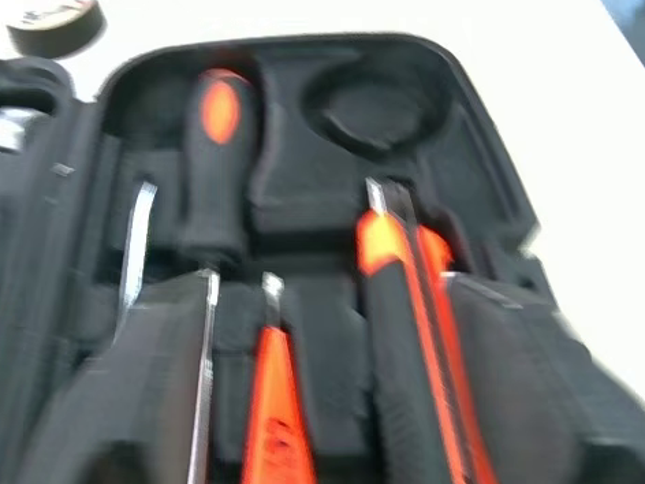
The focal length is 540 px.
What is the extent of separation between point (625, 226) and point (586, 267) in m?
0.02

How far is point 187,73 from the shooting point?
0.22m

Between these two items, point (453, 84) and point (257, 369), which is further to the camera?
point (453, 84)

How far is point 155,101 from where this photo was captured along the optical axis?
8.44 inches

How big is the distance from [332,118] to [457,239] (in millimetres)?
71

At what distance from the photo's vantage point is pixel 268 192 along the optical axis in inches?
6.96

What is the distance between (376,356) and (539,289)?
0.05m

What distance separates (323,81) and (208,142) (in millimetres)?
56

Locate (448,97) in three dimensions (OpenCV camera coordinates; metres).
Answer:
(0.047, -0.054, 0.206)

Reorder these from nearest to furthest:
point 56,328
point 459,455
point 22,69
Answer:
point 459,455
point 56,328
point 22,69

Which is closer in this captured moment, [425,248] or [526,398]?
[526,398]

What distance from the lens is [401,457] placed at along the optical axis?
11.6cm

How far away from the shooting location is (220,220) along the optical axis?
0.17 metres

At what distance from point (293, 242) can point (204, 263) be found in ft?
0.10

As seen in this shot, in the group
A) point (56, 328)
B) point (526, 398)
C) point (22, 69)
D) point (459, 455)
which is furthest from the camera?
point (22, 69)

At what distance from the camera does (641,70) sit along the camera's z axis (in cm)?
24.2

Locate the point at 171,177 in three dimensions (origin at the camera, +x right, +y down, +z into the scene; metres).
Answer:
(-0.054, -0.023, 0.192)

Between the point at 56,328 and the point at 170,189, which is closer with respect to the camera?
the point at 56,328

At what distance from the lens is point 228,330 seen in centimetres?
14.6

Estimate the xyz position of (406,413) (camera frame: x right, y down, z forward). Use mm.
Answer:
(19, 38, 120)

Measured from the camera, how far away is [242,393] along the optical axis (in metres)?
0.14

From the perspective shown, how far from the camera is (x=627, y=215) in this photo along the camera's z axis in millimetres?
192

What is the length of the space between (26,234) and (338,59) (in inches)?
5.31
